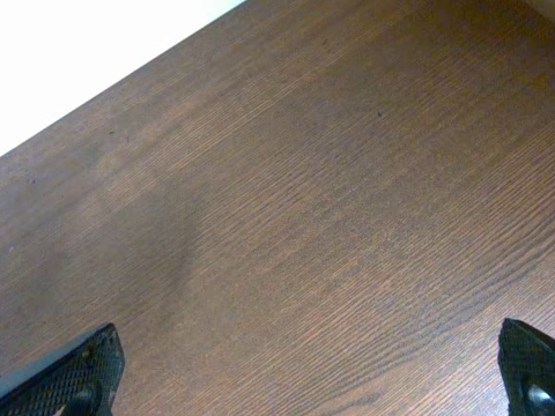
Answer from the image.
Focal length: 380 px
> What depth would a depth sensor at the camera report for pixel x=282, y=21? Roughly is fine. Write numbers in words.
Forty-three centimetres
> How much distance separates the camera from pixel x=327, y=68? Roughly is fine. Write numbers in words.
Forty centimetres
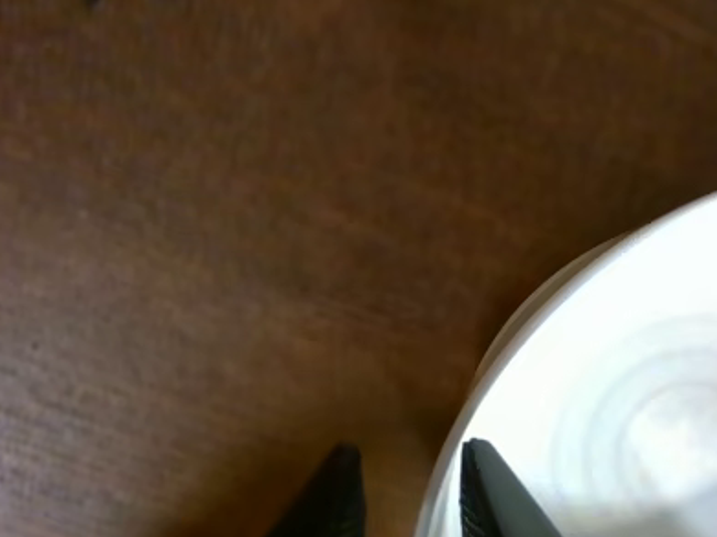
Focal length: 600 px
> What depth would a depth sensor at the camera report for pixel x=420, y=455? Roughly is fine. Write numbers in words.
Thirteen centimetres
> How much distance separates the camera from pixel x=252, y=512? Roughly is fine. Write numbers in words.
Thirteen centimetres
